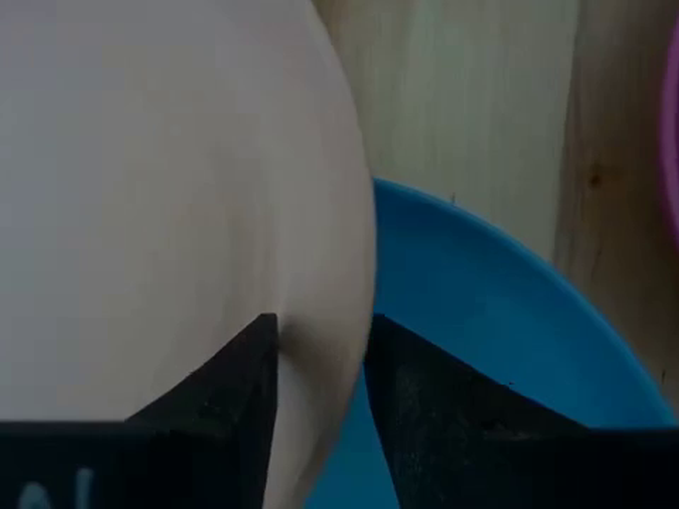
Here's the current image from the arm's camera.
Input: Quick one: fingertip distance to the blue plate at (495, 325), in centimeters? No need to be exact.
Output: 5
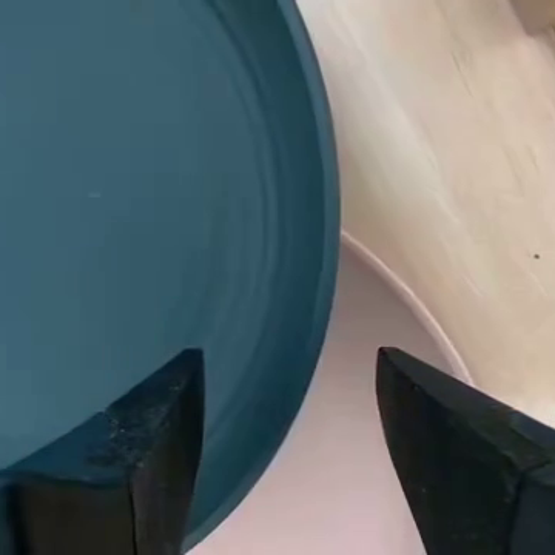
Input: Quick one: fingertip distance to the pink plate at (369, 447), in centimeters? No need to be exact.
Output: 6
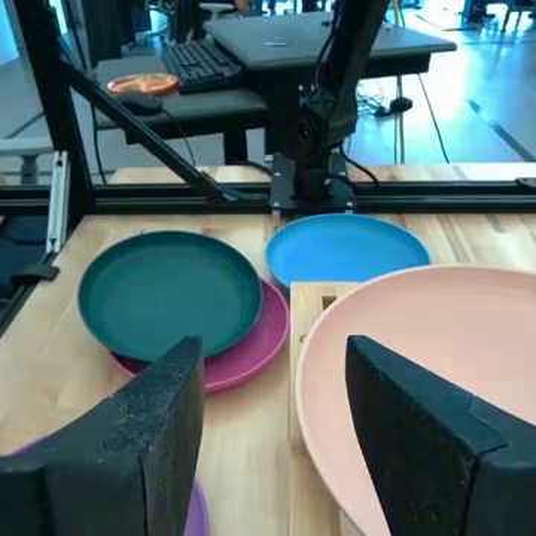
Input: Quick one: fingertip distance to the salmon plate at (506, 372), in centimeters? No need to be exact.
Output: 20
